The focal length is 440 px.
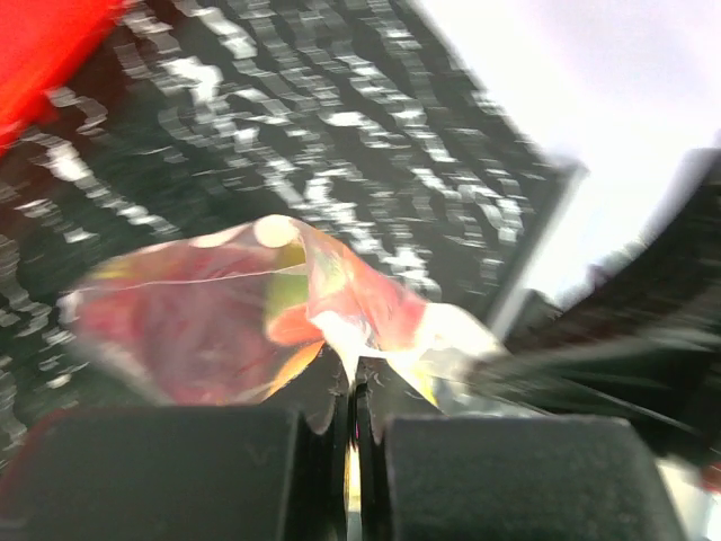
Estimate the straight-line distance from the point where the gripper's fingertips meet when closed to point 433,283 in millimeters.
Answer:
316

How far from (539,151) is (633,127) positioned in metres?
0.110

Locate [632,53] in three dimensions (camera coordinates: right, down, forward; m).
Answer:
(0.288, -0.235, 0.462)

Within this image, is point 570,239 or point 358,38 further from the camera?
point 570,239

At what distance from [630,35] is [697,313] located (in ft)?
1.513

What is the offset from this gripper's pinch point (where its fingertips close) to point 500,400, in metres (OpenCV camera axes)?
(0.057, 0.031, 0.025)

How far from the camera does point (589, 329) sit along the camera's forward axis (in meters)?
0.149

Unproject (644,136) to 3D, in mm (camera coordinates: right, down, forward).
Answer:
(343, -167, 527)

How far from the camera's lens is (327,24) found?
428 mm

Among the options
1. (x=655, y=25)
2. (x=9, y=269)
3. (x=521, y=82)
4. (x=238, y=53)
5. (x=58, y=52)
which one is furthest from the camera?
(x=521, y=82)

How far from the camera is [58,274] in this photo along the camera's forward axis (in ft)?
1.006

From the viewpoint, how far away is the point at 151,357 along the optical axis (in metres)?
0.318

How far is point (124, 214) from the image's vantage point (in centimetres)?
33.0

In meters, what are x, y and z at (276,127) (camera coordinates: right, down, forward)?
(-0.077, -0.131, 0.393)

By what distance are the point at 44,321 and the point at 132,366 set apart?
0.065m

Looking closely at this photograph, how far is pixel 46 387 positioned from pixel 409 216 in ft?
1.096

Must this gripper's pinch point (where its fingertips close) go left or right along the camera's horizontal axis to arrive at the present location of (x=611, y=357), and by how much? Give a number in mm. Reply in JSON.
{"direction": "right", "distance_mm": 81}

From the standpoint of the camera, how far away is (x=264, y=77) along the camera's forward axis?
392 mm

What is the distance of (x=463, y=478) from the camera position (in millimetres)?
34

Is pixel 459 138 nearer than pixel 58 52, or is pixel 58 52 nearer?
pixel 58 52

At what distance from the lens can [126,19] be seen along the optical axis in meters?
0.343

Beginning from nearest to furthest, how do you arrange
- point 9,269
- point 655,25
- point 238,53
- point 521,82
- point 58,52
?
1. point 58,52
2. point 9,269
3. point 238,53
4. point 655,25
5. point 521,82

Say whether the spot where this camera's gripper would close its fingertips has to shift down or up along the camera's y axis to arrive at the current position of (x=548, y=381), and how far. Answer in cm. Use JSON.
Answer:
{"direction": "down", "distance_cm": 2.0}

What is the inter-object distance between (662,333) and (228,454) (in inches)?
5.02

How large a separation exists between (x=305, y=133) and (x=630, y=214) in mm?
489

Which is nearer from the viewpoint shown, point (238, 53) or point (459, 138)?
point (238, 53)

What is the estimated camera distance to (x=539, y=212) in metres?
0.543
